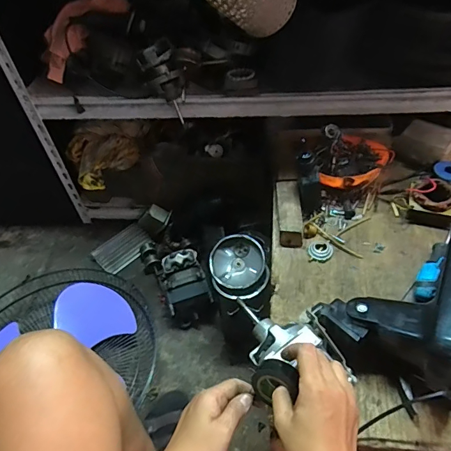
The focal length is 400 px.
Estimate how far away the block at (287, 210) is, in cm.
70.0
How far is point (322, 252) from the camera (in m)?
0.65
